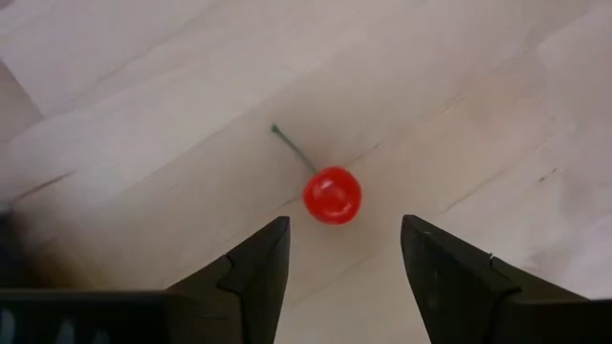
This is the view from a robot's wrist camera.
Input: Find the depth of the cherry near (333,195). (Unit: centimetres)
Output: 13
